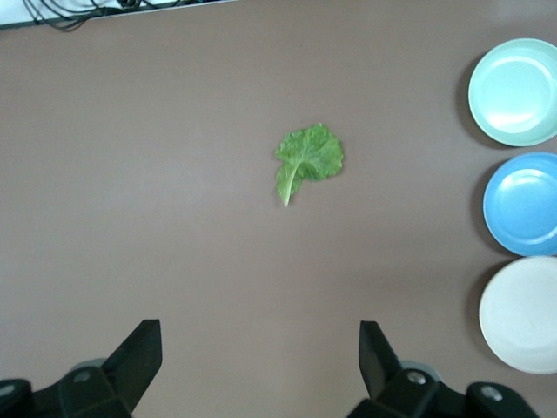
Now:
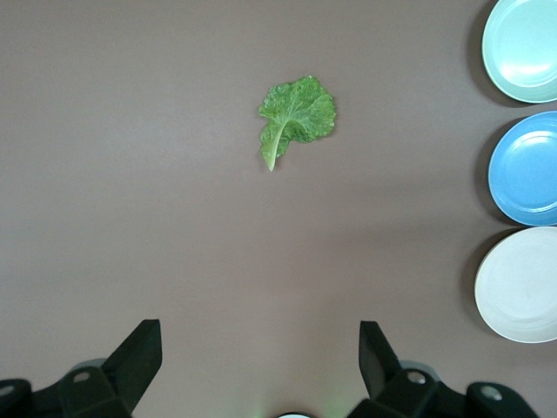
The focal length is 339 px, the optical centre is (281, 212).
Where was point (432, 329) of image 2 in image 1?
[441, 359]
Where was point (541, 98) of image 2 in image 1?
[525, 142]
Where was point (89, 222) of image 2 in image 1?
[118, 252]
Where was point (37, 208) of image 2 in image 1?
[72, 239]
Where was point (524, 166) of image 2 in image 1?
[516, 202]
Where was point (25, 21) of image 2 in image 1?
[80, 81]
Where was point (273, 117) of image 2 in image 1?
[288, 158]
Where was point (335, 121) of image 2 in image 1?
[343, 162]
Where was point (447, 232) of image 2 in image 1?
[449, 262]
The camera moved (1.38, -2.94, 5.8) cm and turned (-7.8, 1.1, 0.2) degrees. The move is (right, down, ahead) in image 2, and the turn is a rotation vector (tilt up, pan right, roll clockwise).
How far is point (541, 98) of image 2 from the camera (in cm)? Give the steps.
Same point in image 1: (525, 142)
Lens distortion: small
Corrected for the turn = (525, 142) rotated by (7.8, -1.1, -0.2) degrees = (524, 93)
Parallax in x = 524 - 541 = -17 px
Pixels from centre = 524 - 281 = 243 px
Depth = (focal length * move right - pixels from centre * move ahead) / parallax = (339 * 1.38 - 243 * 5.8) / (-17) = (467.82 - 1409.4) / (-17) = -941.58 / (-17) = 55.4 cm
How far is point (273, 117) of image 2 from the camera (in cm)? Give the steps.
Same point in image 1: (288, 158)
Lens distortion: small
Corrected for the turn = (288, 158) rotated by (7.8, -1.1, -0.2) degrees = (281, 109)
Parallax in x = 281 - 273 = 8 px, too small to triangulate
Estimated depth ~ 59.1 cm
